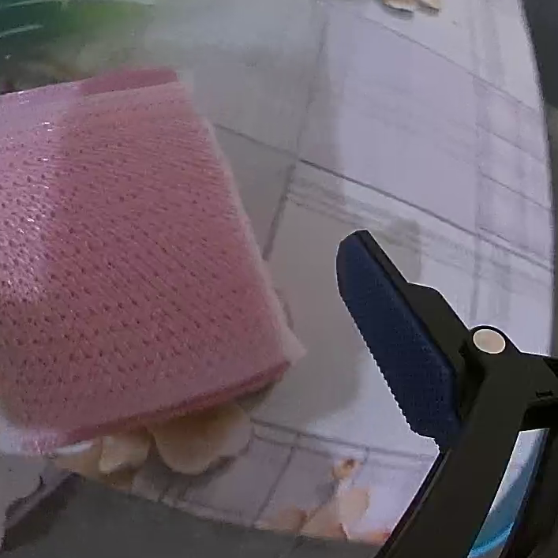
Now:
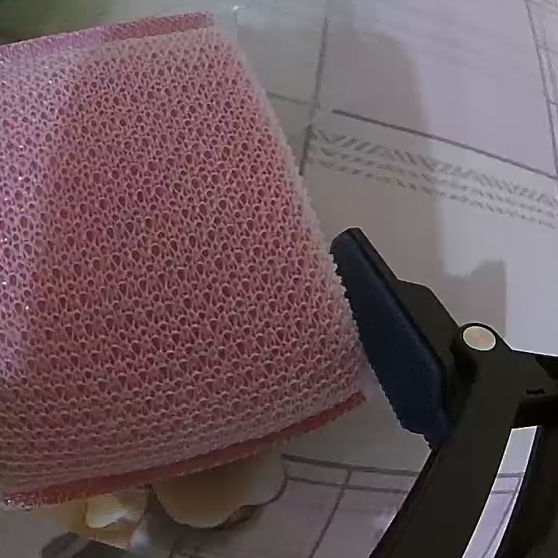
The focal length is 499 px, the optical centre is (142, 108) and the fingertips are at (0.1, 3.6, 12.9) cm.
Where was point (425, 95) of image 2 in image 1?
[378, 155]
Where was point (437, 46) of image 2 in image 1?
[395, 116]
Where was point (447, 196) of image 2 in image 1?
[385, 238]
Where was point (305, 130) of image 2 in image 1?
[282, 174]
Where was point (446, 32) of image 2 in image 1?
[404, 104]
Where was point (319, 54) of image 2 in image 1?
[303, 113]
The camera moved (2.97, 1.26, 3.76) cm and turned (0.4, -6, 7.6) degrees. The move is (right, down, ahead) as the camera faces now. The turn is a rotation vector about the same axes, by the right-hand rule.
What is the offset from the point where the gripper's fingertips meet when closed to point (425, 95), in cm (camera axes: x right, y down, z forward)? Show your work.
Same point in image 1: (378, 155)
Lens distortion: too large to triangulate
Depth by eye ≈ 16.1 cm
Right of the camera ≈ 10.3 cm
Down from the camera ≈ -0.5 cm
From the fingertips = (right, down, depth) − fingertips = (10.3, -0.5, 16.1) − (0.1, 3.6, 12.9) = (10.2, -4.1, 3.2) cm
Between the fingers? no
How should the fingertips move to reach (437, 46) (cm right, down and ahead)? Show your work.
Same point in image 1: (395, 116)
Lens distortion: too large to triangulate
Depth by eye ≈ 17.3 cm
Right of the camera ≈ 11.8 cm
Down from the camera ≈ -2.5 cm
From the fingertips = (right, down, depth) − fingertips = (11.8, -2.5, 17.3) − (0.1, 3.6, 12.9) = (11.7, -6.1, 4.4) cm
Between the fingers? no
